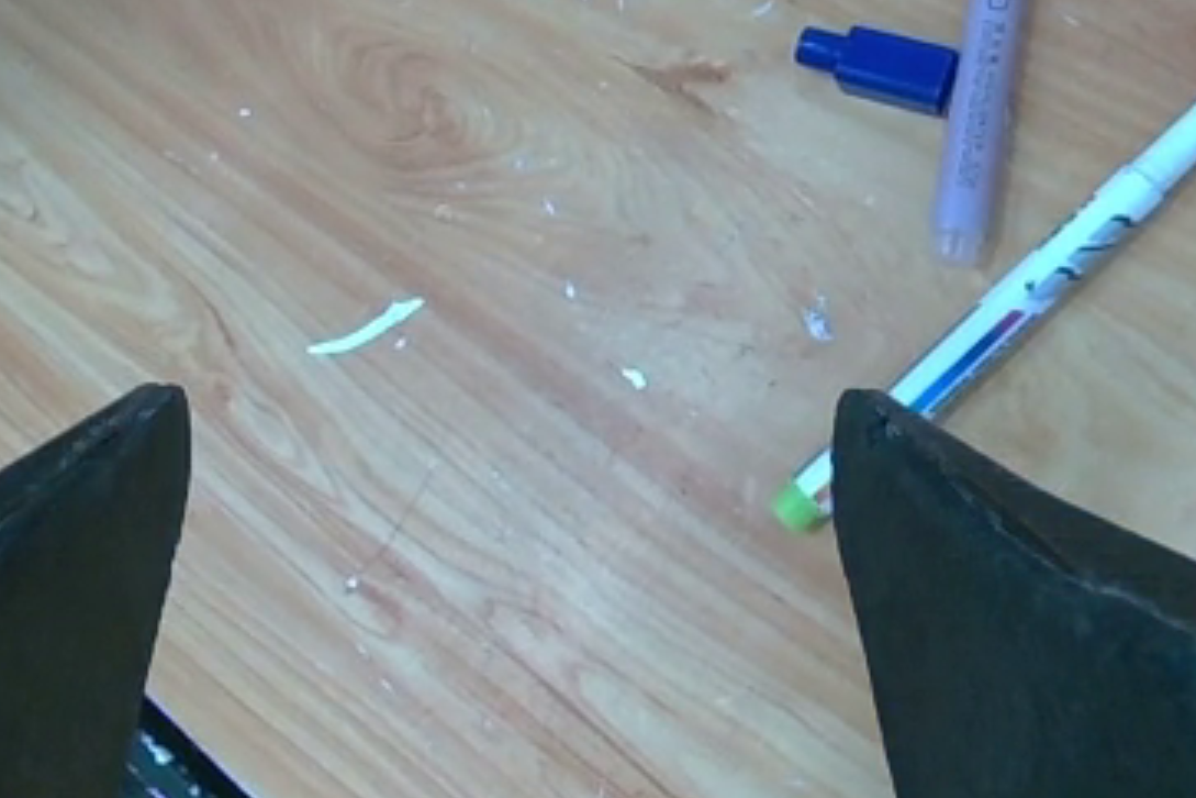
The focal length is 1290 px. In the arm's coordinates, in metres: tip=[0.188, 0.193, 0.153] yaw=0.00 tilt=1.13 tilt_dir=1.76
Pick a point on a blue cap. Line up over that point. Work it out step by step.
Blue cap: pixel (874, 64)
Going straight down, the gripper lands at: (733, 476)
Offset right in the picture: about 0.037 m
Offset up in the picture: about 0.085 m
Picture right, in the arm's axes = (cos(yaw), sin(yaw)) = (cos(0.00), sin(0.00)) = (1.000, 0.000)
Picture up, in the arm's axes = (-sin(yaw), cos(yaw)) = (0.000, 1.000)
Move = offset right * picture right + offset up * picture up = 0.037 * (1.000, 0.000) + 0.085 * (0.000, 1.000) = (0.037, 0.085) m
New position = tip + move = (0.188, 0.193) + (0.037, 0.085) = (0.225, 0.278) m
Distance to move = sqrt(0.037^2 + 0.085^2) = 0.093 m
Lined up before the move (within 0.02 m)? 0.093 >= 0.02, so no
